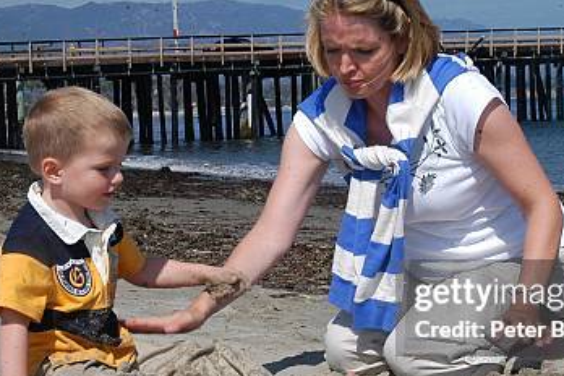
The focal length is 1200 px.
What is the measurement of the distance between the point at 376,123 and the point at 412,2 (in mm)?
493

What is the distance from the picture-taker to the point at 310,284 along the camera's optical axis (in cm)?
802

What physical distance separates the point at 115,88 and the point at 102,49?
9.93 ft

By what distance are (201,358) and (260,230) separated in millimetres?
534

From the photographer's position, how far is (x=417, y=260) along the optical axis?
14.4 feet

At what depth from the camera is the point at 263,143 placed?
41.0 meters

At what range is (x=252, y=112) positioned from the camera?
42.7 meters

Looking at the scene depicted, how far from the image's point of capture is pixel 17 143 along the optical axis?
128 ft

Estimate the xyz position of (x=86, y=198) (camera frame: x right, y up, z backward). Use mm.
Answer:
(-678, -37, -4194)

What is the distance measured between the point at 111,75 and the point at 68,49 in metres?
1.65

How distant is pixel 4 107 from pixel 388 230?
37185 mm

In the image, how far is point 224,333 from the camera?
19.4 feet

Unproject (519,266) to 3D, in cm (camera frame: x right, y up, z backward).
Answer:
(83, -27, -418)

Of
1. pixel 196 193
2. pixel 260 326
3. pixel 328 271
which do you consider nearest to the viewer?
pixel 260 326

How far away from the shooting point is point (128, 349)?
4390mm

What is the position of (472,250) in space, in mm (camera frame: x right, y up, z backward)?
(677, -222, -4263)

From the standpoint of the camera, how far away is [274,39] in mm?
43156

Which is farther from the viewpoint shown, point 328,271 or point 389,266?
point 328,271

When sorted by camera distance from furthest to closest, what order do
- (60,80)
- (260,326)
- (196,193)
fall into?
(60,80), (196,193), (260,326)

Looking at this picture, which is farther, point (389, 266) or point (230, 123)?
point (230, 123)

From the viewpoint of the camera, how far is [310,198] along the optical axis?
15.3ft

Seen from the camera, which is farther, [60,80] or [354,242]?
[60,80]

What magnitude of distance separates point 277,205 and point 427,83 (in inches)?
31.4
